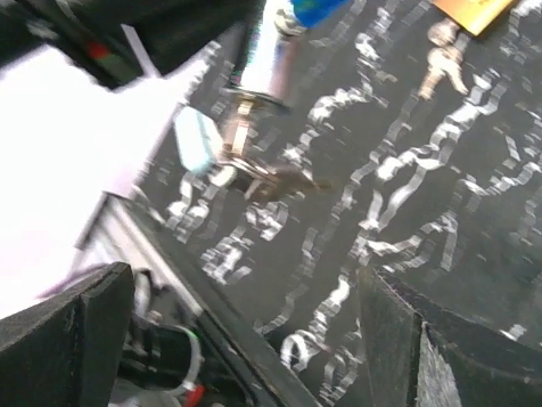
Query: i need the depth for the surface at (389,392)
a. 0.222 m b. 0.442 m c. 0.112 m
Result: c.
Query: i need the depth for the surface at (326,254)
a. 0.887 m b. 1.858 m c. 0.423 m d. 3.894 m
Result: c.
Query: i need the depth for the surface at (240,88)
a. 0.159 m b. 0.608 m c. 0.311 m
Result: a.
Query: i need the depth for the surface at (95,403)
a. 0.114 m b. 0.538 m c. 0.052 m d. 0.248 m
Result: a.
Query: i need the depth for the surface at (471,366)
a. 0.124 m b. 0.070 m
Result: b.
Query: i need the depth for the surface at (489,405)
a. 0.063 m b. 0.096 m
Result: a.
